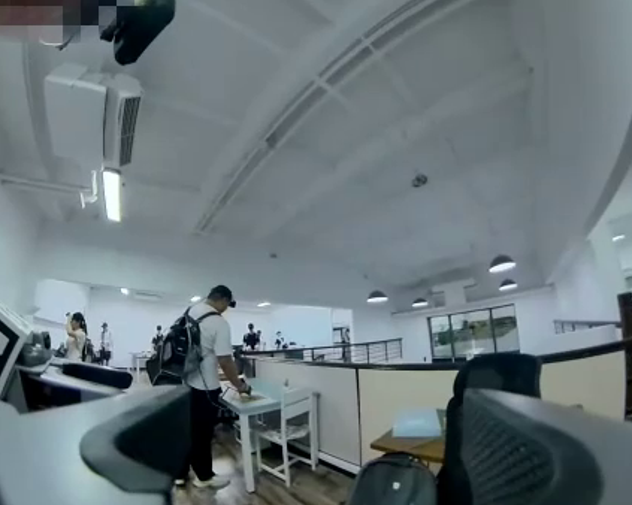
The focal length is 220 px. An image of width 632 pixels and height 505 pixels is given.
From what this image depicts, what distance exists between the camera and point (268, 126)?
85.83 inches

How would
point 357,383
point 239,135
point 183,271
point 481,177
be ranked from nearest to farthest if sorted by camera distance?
point 357,383 < point 239,135 < point 481,177 < point 183,271

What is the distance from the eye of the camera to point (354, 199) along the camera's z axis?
384.6cm

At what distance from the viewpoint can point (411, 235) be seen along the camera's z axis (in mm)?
4949

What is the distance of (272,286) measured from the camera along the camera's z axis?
507.8 cm

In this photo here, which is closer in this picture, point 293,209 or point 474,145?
point 474,145

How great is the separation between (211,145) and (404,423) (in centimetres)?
326.0

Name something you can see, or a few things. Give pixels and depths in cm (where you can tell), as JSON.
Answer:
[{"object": "white bench", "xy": [266, 408], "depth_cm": 153.8}, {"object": "backpack", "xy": [178, 344]}]

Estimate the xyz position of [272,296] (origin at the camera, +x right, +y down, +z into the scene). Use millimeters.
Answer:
(-997, 1001, 5020)

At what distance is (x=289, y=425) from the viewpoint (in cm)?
173.4

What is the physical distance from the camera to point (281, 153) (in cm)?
288.3

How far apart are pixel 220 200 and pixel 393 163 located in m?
2.666

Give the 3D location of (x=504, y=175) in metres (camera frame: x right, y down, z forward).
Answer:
(3.109, -1.362, 3.028)

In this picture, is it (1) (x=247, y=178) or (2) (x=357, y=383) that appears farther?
(1) (x=247, y=178)

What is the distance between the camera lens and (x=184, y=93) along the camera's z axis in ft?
6.078

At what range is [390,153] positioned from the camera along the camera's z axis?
2744 millimetres

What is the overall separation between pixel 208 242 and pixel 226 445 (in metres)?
3.805

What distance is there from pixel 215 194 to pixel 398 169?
271.3 centimetres
